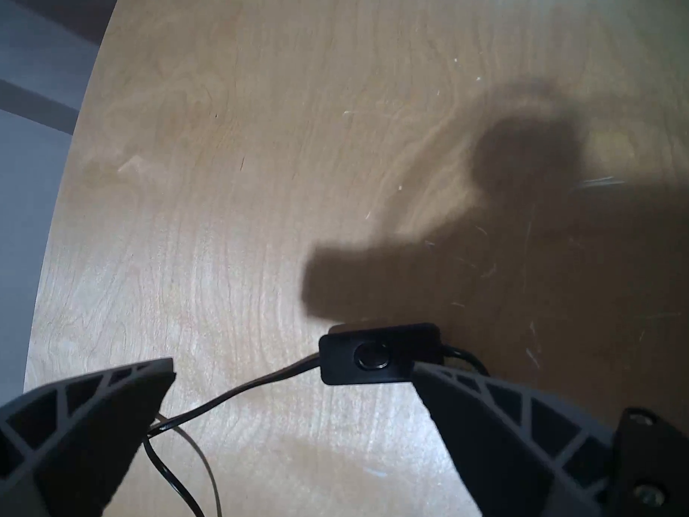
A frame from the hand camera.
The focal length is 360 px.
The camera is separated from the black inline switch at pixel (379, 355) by 0.168 meters.
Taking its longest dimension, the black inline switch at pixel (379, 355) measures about 0.059 meters.
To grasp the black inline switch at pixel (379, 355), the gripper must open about 0.025 meters.
